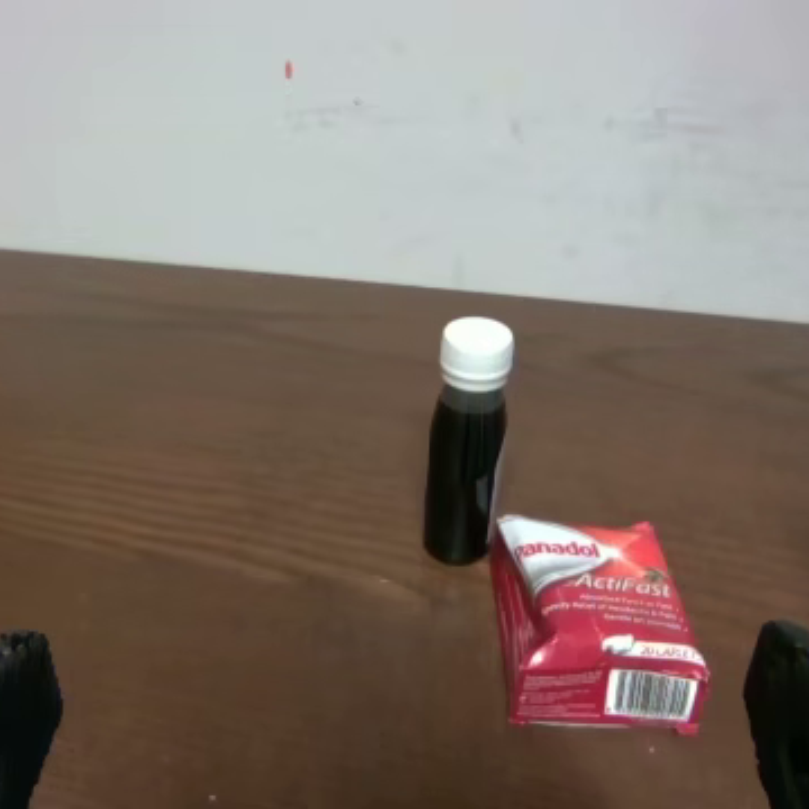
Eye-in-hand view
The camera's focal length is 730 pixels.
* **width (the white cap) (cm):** 3
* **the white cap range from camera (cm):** 30
